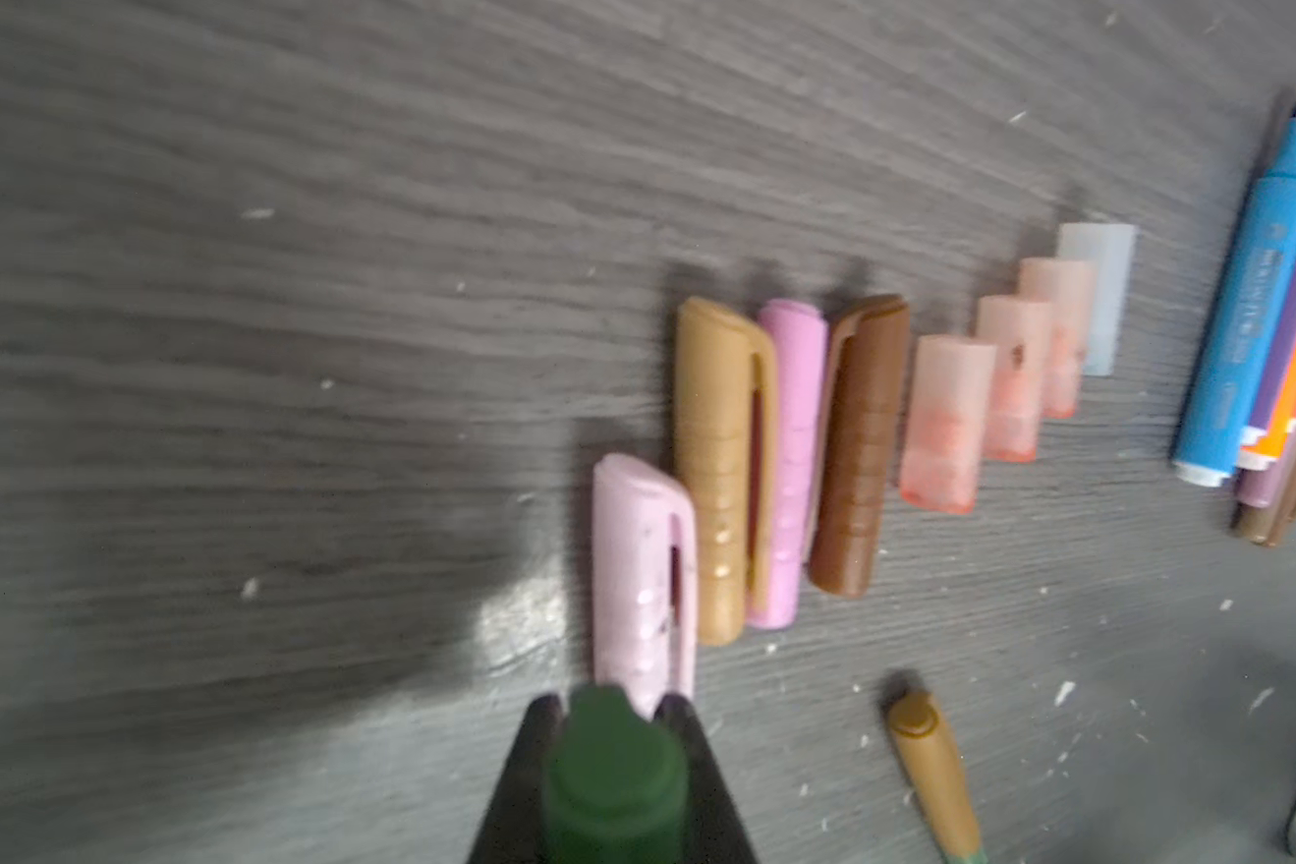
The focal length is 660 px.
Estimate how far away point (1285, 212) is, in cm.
21.5
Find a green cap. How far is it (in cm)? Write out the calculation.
Position in the image: (615, 788)
Edges: (545, 832), (682, 832)
Size in the image = 682 - 545 = 137 px
Real size ≈ 1.3 cm
Depth = focal length · real size / size in the image = 660 · 1.3 / 137 = 6.3 cm
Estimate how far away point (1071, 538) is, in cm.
20.7
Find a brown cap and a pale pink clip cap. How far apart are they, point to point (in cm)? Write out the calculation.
Brown cap: pixel (871, 333), depth ≈ 12.8 cm
Pale pink clip cap: pixel (642, 514), depth ≈ 10.4 cm
Difference in the image plane ≈ 5.3 cm
Depth difference = 12.8 - 10.4 = 2.4 cm
Straight-line distance = √(difference in the image plane² + depth difference²) = √(5.3² + 2.4²) = 5.8 cm
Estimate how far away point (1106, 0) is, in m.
0.163
